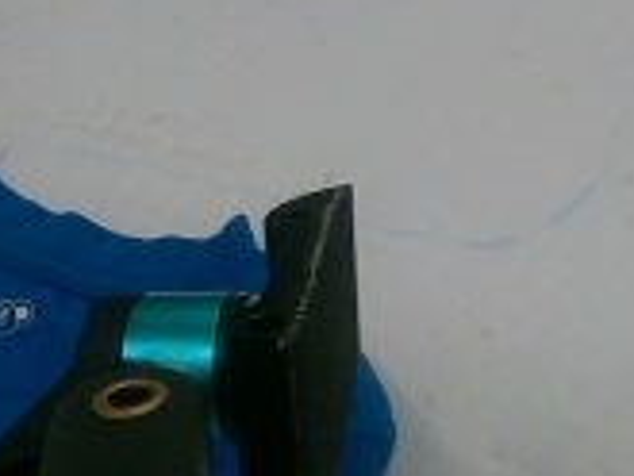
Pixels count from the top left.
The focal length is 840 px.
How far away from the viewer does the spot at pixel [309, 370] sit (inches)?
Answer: about 3.3 in
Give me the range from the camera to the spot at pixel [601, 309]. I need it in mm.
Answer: about 192 mm
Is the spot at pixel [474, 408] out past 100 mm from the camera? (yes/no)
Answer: yes
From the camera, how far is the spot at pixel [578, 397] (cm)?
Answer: about 17.8 cm
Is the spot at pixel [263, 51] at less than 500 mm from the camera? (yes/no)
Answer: yes
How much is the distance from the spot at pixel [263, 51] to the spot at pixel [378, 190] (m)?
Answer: about 0.092 m
